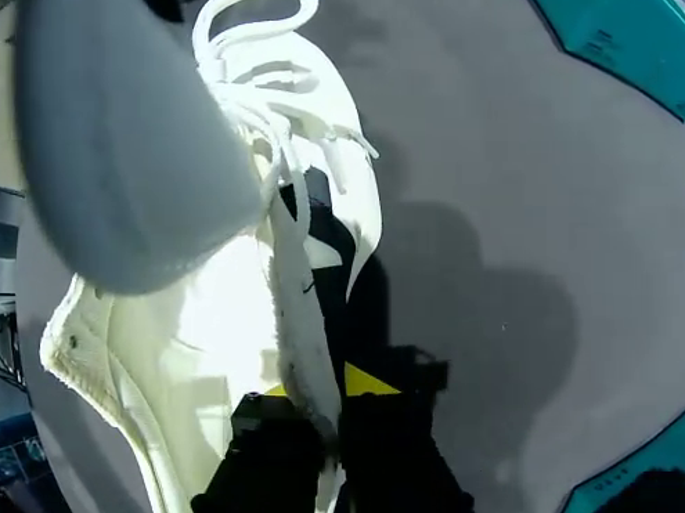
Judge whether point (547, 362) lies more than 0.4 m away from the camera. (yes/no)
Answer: No
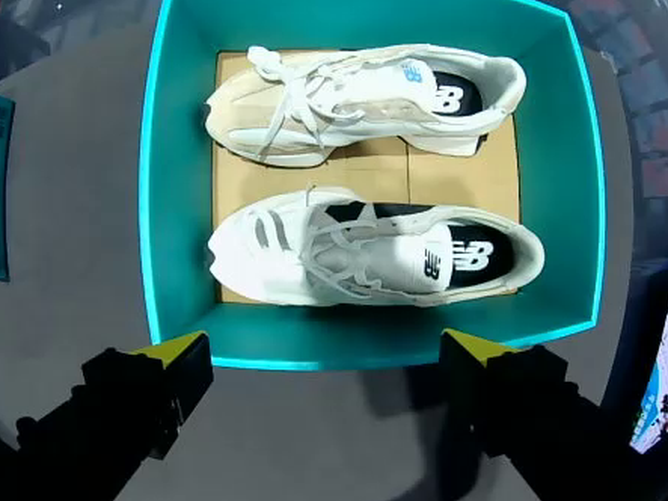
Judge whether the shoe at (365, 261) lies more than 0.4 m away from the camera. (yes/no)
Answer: No
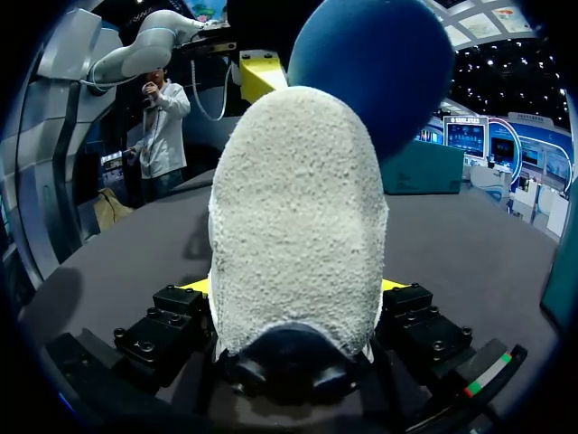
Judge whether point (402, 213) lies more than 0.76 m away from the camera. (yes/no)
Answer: No
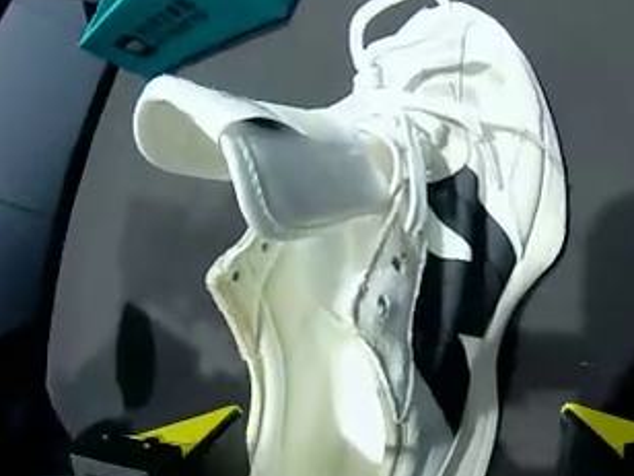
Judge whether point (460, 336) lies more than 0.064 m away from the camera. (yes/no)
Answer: Yes
